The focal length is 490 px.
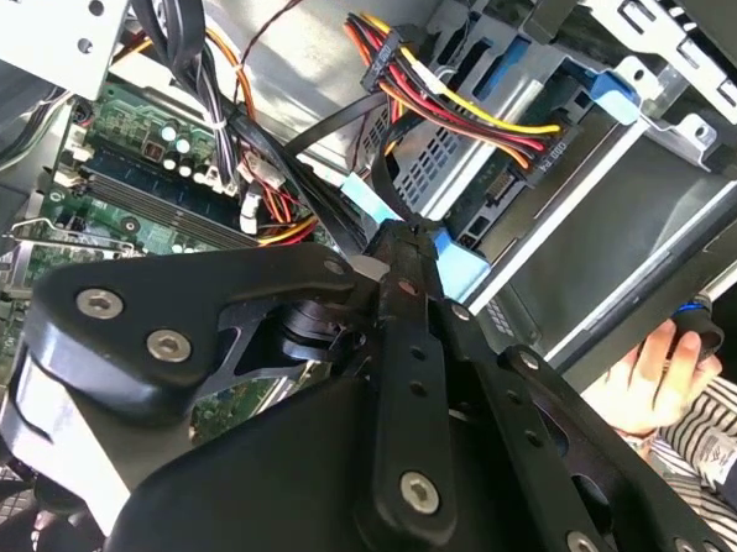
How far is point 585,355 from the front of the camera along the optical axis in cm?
20.6

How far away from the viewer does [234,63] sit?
26.0 centimetres

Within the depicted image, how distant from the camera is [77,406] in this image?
0.214 ft

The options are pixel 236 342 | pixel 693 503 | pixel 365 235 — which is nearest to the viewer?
pixel 236 342

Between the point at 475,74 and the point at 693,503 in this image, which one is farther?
the point at 693,503

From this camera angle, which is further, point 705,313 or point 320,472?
point 705,313

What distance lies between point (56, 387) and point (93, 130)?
0.829ft

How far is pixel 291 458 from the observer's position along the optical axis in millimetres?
67

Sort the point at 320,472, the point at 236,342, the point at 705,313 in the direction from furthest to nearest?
the point at 705,313
the point at 236,342
the point at 320,472

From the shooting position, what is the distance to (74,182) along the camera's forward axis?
0.272m

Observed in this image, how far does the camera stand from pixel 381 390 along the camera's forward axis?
3.04 inches

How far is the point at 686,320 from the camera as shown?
0.414 metres

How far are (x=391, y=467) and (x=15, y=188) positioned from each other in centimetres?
32.5

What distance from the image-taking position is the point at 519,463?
0.074 meters

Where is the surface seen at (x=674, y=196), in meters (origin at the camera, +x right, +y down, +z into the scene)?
(0.130, -0.034, 0.207)

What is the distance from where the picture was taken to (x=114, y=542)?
0.163 ft

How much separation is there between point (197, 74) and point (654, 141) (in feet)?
0.674

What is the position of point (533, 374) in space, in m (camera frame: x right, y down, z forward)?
(0.037, 0.022, 0.110)

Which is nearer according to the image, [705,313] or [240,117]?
[240,117]

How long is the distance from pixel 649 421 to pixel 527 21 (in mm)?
435

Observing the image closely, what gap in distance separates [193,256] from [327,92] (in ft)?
0.760

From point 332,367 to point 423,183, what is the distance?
11.8 cm

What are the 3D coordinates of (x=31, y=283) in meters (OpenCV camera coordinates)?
(-0.217, 0.005, 0.313)
